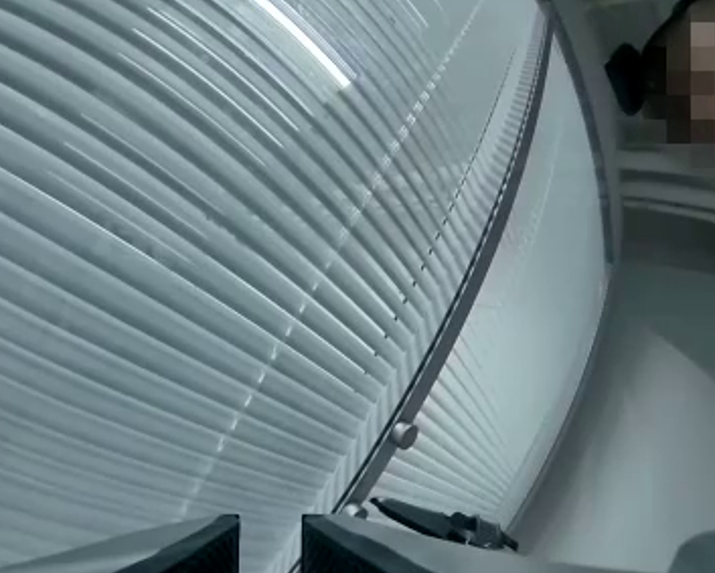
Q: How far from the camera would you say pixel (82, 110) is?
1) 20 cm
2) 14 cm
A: 2
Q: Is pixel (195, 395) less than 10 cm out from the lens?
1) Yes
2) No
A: 2
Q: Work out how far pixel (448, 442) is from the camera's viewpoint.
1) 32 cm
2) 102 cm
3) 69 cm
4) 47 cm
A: 4
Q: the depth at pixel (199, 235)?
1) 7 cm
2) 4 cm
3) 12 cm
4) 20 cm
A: 4
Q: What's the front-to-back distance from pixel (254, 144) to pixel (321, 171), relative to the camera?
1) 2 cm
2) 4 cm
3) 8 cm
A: 2
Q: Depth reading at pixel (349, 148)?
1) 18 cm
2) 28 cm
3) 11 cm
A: 2
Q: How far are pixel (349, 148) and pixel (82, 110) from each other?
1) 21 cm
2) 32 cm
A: 1
